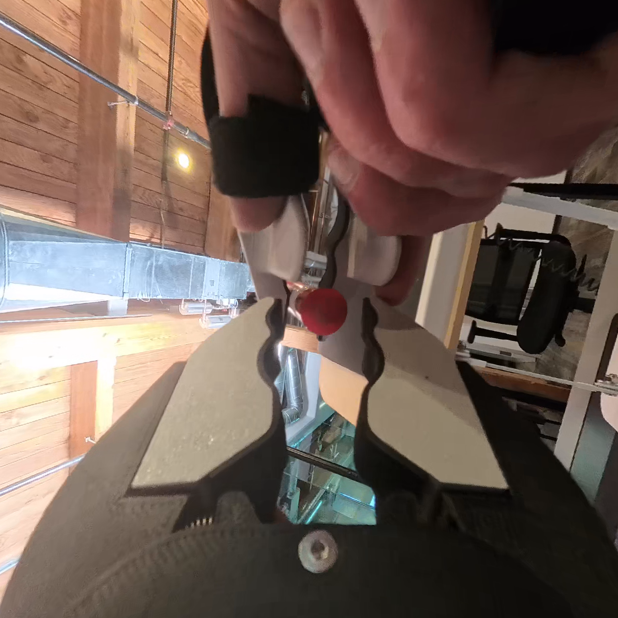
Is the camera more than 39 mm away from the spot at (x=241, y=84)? Yes
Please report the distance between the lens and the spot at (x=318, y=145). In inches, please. ~4.1 in
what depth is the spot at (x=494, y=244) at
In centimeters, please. ~179.9 cm
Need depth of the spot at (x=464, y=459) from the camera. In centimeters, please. ~6.3 cm
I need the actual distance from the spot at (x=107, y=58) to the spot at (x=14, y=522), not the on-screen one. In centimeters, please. ~319.9 cm
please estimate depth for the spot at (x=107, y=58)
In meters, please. ~2.178 m
